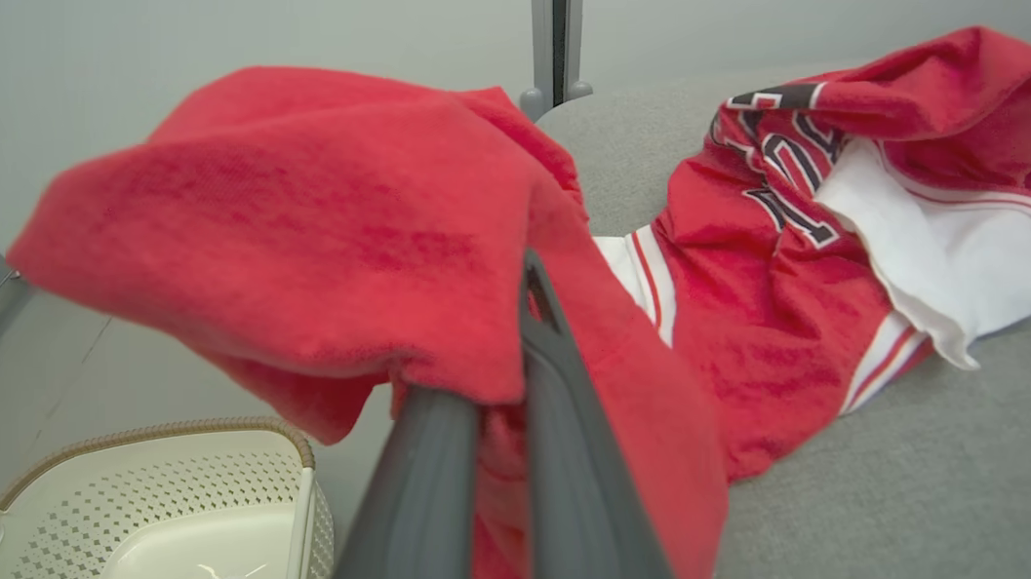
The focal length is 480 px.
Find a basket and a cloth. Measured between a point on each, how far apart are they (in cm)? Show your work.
Basket: pixel (171, 507), depth ~ 48.6 cm
Cloth: pixel (855, 242), depth ~ 22.6 cm
Difference across the image ~ 59.4 cm
Depth difference = 48.6 - 22.6 = 26.0 cm
Distance = sqrt(difference across the image**2 + depth difference**2) = sqrt(59.4**2 + 26.0**2) = 64.8 cm
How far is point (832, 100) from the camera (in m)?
0.225
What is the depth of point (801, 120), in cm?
25.5
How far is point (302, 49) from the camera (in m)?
0.656
